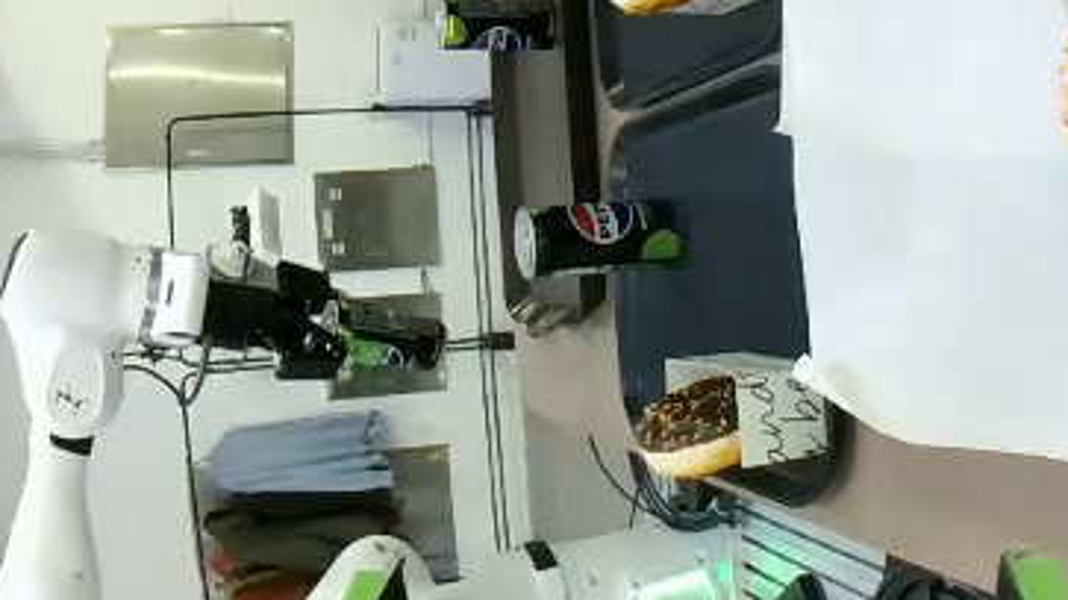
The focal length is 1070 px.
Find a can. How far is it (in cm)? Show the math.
Position in the image: (607, 236)
Edge pixels: (516, 243), (675, 229)
Span in pixels = √((675 - 516)² + (243 - 229)²) = 160 px
Actual span ≈ 10.9 cm
Distance = focal length × actual span / span in pixels = 1070 × 10.9 / 160 = 72.9 cm
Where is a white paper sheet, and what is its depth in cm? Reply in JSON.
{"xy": [987, 310], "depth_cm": 42.8}
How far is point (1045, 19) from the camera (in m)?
0.38
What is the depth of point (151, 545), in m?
3.00
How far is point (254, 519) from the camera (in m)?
3.05
